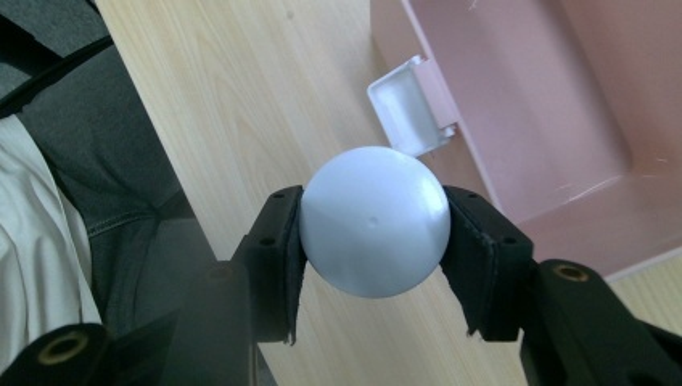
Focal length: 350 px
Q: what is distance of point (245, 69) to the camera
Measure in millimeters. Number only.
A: 296
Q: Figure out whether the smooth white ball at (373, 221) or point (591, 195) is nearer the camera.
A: smooth white ball at (373, 221)
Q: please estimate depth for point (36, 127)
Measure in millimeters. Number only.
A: 375
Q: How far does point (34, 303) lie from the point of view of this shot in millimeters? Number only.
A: 324
